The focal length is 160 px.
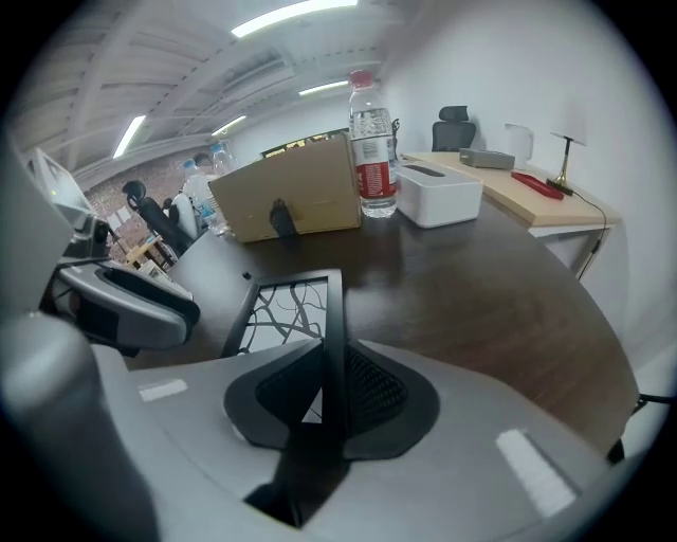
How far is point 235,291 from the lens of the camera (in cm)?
19.4

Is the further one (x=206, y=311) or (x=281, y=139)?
(x=281, y=139)

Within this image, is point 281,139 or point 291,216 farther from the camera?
point 281,139

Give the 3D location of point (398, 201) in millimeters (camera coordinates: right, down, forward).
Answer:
(101, -113, 256)

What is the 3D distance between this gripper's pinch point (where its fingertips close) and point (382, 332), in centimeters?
4.3

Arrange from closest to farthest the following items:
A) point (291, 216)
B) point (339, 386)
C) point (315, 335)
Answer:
point (339, 386)
point (315, 335)
point (291, 216)

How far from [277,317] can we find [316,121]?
5.030 meters

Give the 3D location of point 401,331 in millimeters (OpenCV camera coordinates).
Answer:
(49, 52, 117)

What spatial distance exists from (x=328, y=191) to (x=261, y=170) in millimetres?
103

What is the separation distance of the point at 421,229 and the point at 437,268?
8.1cm

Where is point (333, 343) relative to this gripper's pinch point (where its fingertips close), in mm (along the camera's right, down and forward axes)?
(2, 8, 14)

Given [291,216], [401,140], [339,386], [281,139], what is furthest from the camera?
[281,139]

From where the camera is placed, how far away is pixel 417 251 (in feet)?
0.594

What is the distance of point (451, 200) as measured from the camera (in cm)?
18.7

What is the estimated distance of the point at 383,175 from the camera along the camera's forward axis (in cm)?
21.2

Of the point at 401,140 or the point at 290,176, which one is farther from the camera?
the point at 401,140

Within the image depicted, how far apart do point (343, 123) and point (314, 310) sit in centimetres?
493.5

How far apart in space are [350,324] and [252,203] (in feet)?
0.788

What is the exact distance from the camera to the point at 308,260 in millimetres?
210

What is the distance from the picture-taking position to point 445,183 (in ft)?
0.585

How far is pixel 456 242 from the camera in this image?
0.178 m

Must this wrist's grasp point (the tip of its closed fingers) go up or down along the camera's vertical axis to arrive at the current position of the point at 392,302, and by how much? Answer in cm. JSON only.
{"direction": "up", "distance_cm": 2.1}

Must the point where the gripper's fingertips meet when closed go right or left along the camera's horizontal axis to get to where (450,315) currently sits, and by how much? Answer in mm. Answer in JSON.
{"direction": "right", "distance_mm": 99}

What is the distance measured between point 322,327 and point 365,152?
0.228m

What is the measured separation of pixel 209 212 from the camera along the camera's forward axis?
1.145 feet

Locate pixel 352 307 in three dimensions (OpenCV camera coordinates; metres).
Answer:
(0.012, 0.038, 0.144)

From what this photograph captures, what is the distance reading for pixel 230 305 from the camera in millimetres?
176
